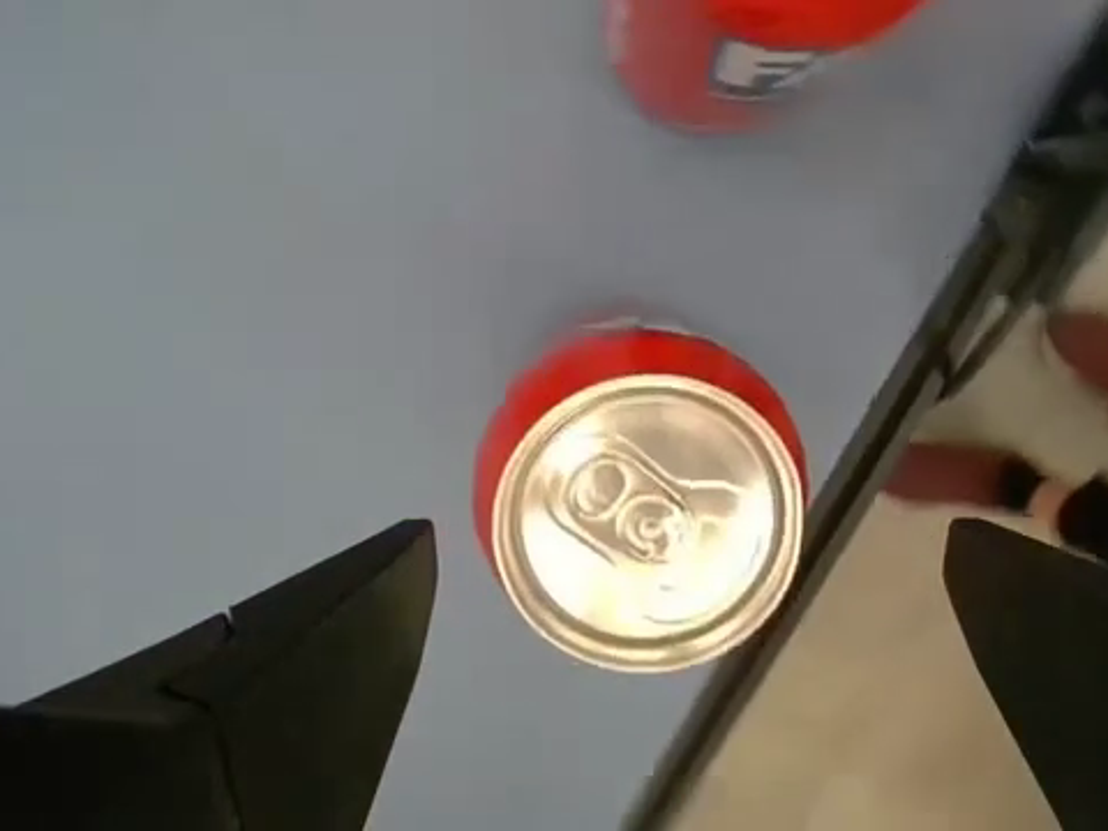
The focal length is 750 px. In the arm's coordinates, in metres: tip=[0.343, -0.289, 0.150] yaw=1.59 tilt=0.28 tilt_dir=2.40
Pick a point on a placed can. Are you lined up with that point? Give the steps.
Placed can: at (640, 488)
Where the gripper would land: (660, 518)
Gap right in the picture: about -0.004 m
Gap up in the picture: about 0.005 m
Picture right, in the arm's axes = (cos(yaw), sin(yaw)) = (cos(1.59), sin(1.59)) = (-0.019, 1.000)
Picture up, in the arm's axes = (-sin(yaw), cos(yaw)) = (-1.000, -0.019)
Move = gap right * picture right + gap up * picture up = -0.004 * (-0.019, 1.000) + 0.005 * (-1.000, -0.019) = (-0.005, -0.004) m
Target = tip + move = (0.343, -0.289) + (-0.005, -0.004) = (0.338, -0.293) m
Length of the move = sqrt((-0.005)^2 + (-0.004)^2) = 0.006 m
Lined up (within 0.02 m)? 0.006 < 0.02, so yes
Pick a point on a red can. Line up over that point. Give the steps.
Red can: at (712, 56)
Where the gripper would land: (660, 518)
Gap right in the picture: about 0.018 m
Gap up in the picture: about 0.086 m
Picture right, in the arm's axes = (cos(yaw), sin(yaw)) = (cos(1.59), sin(1.59)) = (-0.019, 1.000)
Picture up, in the arm's axes = (-sin(yaw), cos(yaw)) = (-1.000, -0.019)
Move = gap right * picture right + gap up * picture up = 0.018 * (-0.019, 1.000) + 0.086 * (-1.000, -0.019) = (-0.086, 0.016) m
Target = tip + move = (0.343, -0.289) + (-0.086, 0.016) = (0.257, -0.273) m
Length of the move = sqrt((-0.086)^2 + 0.016^2) = 0.087 m
Lined up before the move (within 0.02 m)? 0.087 >= 0.02, so no
